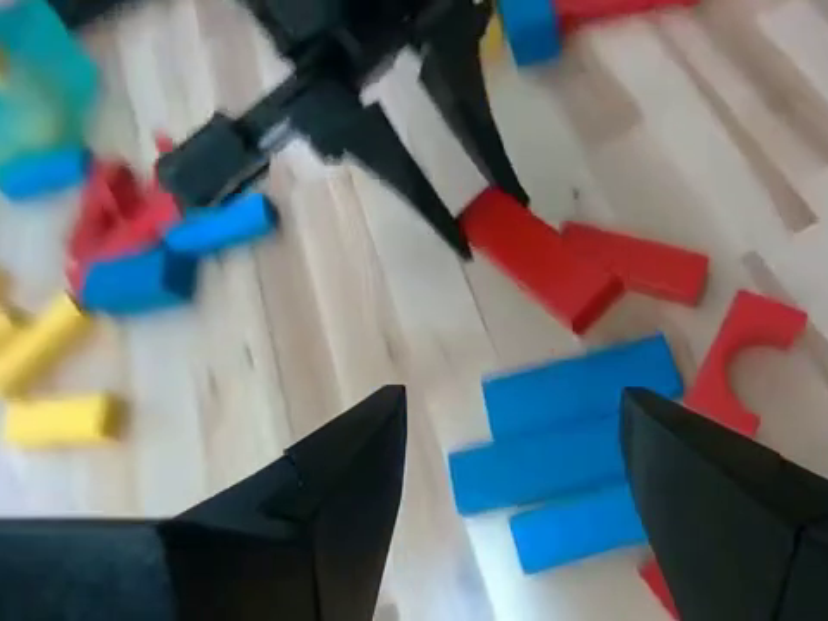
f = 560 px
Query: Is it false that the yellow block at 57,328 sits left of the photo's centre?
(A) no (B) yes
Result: (A)
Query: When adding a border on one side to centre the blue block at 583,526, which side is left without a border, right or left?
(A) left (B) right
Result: (A)
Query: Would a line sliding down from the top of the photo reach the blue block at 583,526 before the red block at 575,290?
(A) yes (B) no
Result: (B)
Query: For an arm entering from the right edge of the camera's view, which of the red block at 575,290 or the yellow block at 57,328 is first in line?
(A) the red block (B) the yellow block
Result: (A)
